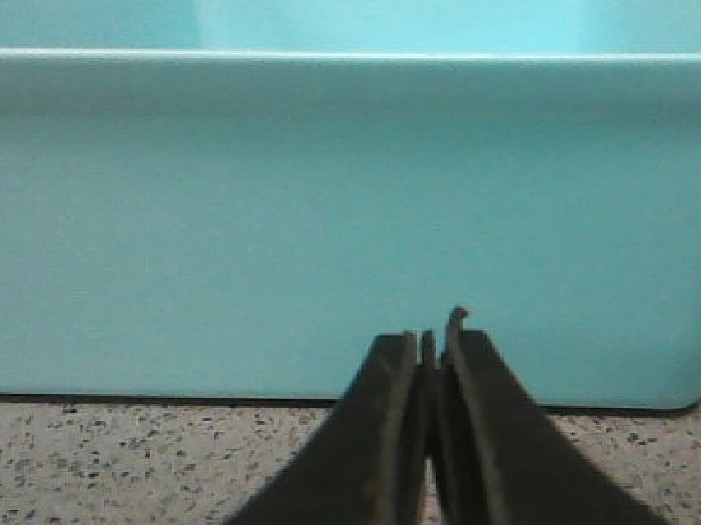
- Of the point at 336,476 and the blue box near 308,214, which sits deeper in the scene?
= blue box near 308,214
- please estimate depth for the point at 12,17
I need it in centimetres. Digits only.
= 29.0
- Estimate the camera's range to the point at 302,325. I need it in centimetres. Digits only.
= 21.3
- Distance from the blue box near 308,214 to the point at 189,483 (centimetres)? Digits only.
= 7.2
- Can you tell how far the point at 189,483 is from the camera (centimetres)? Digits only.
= 21.1
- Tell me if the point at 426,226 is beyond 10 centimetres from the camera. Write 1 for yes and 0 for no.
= 1
